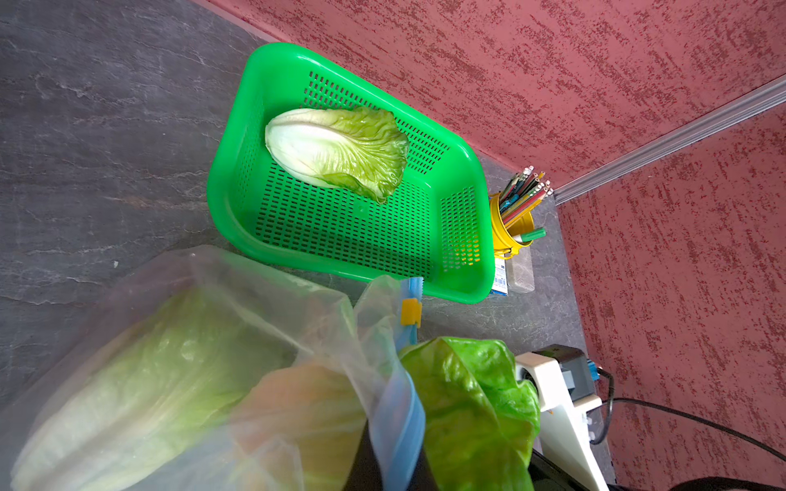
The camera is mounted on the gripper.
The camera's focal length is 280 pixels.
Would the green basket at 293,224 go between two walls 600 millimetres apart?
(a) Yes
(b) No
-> a
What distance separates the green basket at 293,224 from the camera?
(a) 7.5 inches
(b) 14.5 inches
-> b
